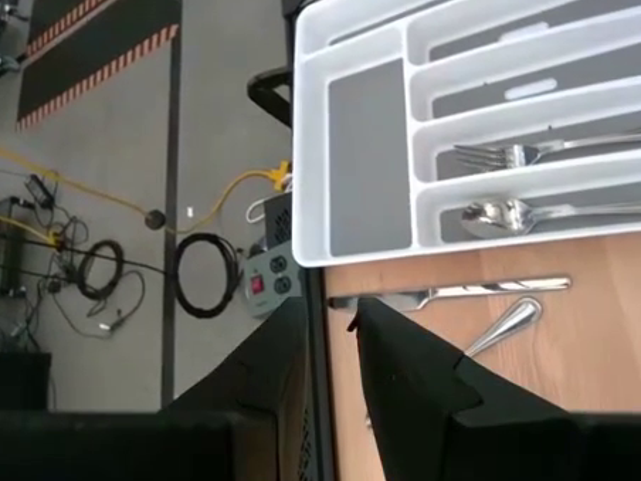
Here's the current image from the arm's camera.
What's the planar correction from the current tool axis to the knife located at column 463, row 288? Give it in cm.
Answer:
The alignment correction needed for the knife located at column 463, row 288 in the tool frame is 13.8 cm right and 12.7 cm down.
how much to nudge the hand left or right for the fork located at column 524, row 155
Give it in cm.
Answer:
Should be 18.8 cm right.
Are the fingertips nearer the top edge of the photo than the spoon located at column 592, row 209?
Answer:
No.
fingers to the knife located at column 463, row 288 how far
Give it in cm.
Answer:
Estimated at 33.1 cm.
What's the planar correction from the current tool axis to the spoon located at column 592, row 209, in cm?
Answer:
Move the gripper 22.6 cm right and 4.8 cm down.
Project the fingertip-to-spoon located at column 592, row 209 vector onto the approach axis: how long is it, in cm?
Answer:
Approx. 25.5 cm.
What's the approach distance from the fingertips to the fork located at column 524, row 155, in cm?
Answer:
Around 30.4 cm to go.
